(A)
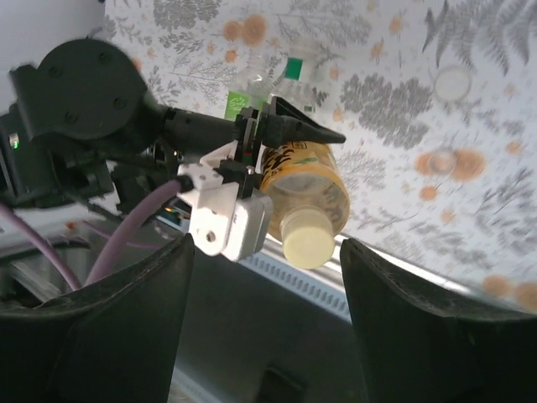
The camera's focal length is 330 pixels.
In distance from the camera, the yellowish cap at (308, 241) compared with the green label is closer.
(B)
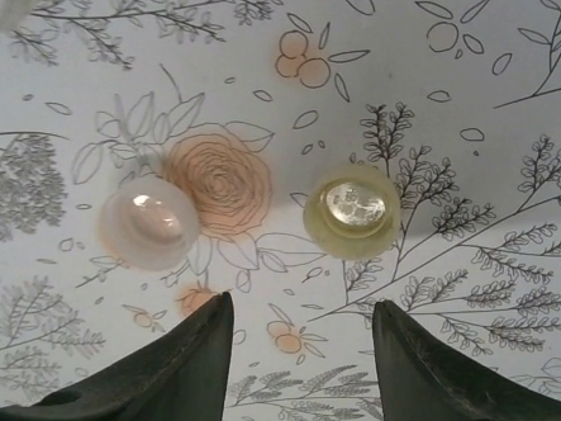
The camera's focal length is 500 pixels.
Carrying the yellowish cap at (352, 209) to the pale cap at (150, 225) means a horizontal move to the left in the frame.
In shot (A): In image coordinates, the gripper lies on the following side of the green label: left.
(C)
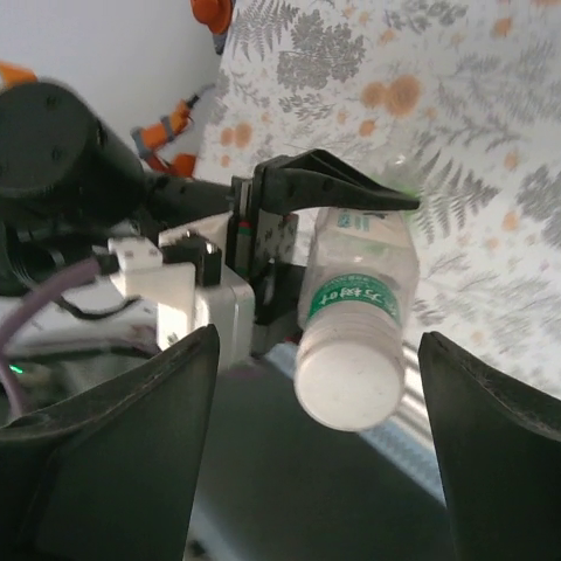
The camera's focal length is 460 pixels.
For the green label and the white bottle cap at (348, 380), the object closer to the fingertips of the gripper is the white bottle cap.
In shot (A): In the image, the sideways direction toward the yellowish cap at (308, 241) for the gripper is right.
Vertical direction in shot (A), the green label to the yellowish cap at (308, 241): down.
